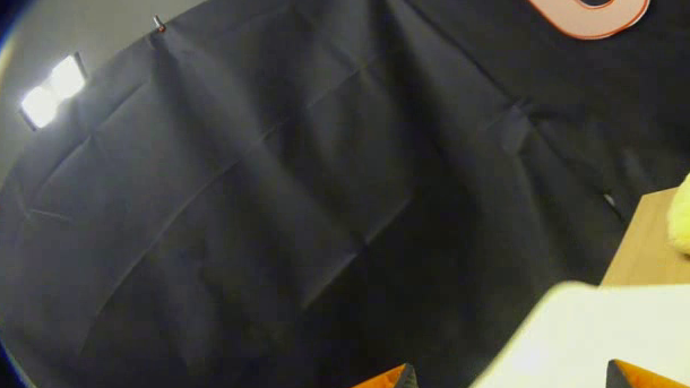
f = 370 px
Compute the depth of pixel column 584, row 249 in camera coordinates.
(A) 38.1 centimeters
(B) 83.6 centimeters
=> (B)
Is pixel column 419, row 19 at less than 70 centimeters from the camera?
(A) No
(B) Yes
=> (A)
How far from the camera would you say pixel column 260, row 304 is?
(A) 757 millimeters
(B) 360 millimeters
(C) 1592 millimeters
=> (A)
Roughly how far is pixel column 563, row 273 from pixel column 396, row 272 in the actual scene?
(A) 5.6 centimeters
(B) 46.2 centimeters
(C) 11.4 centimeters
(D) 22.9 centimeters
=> (B)
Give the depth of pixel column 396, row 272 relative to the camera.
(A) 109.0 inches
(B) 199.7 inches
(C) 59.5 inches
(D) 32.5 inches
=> (D)
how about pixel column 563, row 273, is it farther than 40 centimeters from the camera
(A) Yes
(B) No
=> (A)
